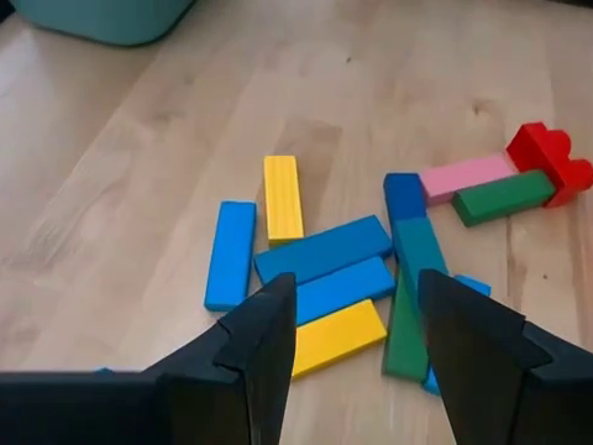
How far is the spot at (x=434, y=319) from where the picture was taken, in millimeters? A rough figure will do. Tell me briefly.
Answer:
Approximately 93 mm.
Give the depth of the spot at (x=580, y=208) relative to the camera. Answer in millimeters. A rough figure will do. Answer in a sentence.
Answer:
That's 303 mm.
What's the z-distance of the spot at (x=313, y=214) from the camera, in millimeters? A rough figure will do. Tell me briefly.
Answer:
Depth: 294 mm.
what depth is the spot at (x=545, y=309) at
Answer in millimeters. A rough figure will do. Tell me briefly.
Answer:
258 mm, roughly.
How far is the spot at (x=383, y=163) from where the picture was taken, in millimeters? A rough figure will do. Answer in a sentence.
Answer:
The camera is 321 mm from the spot at (x=383, y=163).
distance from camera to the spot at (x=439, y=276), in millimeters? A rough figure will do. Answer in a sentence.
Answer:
The depth is 98 mm.
